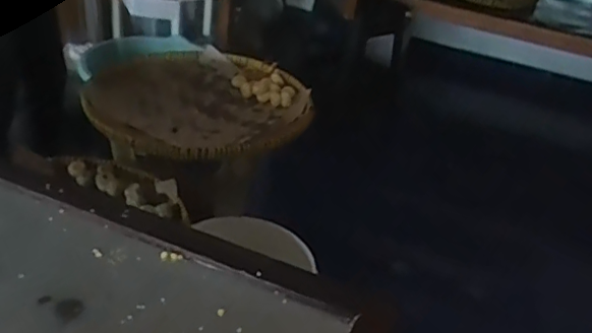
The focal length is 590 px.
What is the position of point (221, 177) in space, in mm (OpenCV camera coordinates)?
(-177, 25, 1410)

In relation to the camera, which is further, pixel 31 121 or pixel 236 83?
pixel 236 83

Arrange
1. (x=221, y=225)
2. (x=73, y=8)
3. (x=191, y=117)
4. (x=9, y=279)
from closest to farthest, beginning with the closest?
(x=9, y=279) → (x=221, y=225) → (x=191, y=117) → (x=73, y=8)

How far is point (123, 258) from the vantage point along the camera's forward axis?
0.623 meters

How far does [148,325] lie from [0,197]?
260 mm

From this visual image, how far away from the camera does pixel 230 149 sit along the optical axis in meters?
1.382

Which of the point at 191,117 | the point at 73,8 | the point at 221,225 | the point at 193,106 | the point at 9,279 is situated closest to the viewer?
the point at 9,279

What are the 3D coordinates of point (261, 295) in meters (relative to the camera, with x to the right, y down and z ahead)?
(-0.035, 0.133, 0.608)

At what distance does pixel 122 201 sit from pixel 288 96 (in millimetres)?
532

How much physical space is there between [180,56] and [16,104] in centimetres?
48.8

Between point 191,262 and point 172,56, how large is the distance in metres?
1.171

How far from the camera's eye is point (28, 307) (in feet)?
1.836

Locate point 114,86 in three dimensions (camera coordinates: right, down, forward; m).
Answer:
(-0.467, -0.205, 1.529)

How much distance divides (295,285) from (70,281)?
2.109 feet

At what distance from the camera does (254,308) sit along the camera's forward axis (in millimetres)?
590

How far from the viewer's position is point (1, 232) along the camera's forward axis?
2.082 feet

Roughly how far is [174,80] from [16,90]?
421 millimetres

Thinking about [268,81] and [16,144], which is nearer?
[16,144]

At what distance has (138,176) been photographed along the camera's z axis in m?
1.313

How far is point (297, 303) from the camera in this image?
23.68 inches

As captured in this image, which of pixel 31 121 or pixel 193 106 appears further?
pixel 193 106

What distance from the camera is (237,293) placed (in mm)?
605

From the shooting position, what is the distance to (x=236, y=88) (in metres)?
1.637
